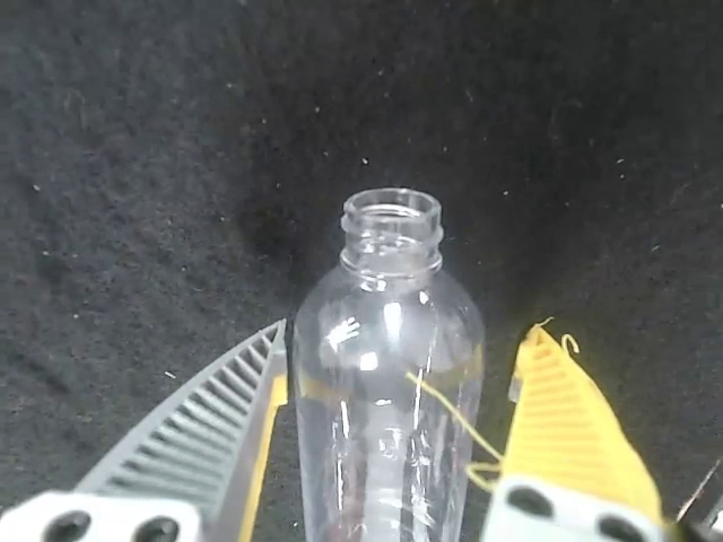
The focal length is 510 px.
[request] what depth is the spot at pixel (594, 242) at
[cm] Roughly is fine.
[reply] 13
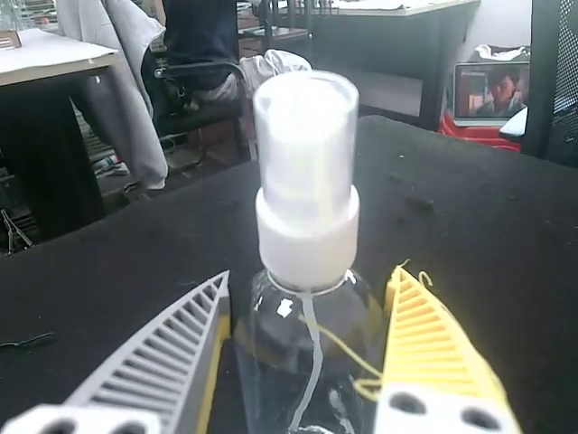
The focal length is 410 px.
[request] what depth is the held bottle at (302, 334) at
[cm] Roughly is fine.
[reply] 10
